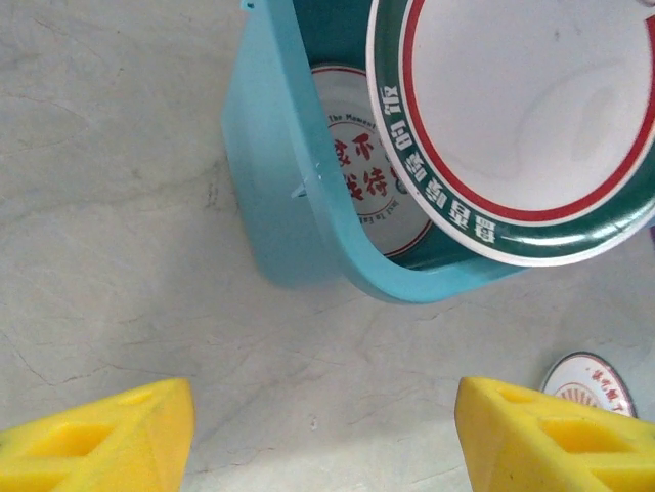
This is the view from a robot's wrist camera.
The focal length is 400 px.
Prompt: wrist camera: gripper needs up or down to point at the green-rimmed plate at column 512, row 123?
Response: Up

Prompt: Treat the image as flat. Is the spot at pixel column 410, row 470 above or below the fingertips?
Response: Below

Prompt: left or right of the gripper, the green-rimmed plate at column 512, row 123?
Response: Right

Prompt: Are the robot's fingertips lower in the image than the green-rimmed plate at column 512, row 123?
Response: Yes

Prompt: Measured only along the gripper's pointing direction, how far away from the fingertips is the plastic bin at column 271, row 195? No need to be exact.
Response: 180 mm

